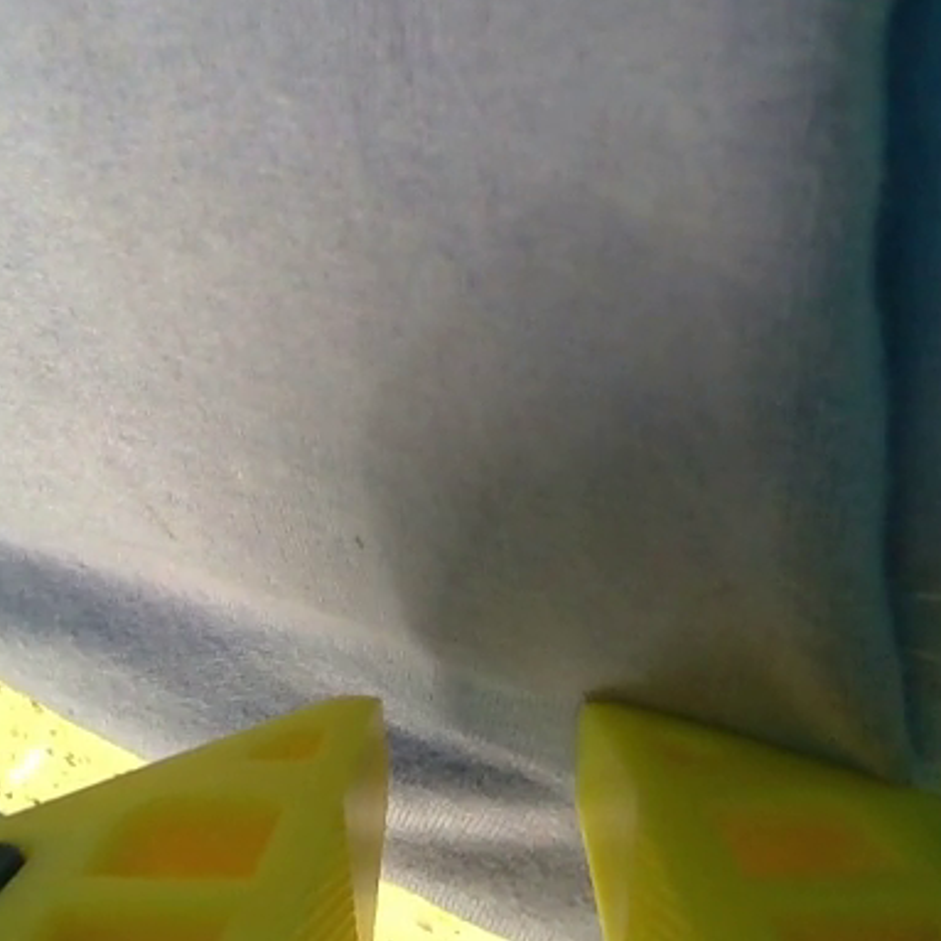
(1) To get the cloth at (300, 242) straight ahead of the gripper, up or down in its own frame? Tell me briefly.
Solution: Shift up.
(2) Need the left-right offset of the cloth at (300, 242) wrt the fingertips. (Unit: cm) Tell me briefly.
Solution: Just about 1.7 centimetres left.
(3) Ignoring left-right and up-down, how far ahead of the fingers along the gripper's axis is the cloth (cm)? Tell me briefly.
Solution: About 1.4 centimetres.
